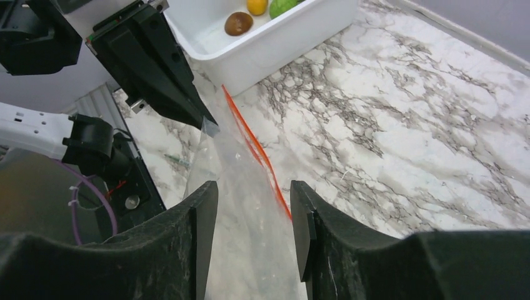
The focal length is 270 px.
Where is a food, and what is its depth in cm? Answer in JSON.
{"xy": [240, 21], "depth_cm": 69.6}
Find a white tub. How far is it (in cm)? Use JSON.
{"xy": [242, 59], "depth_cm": 51.8}
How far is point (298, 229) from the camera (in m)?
0.129
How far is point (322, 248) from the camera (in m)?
0.081
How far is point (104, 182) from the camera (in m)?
0.558
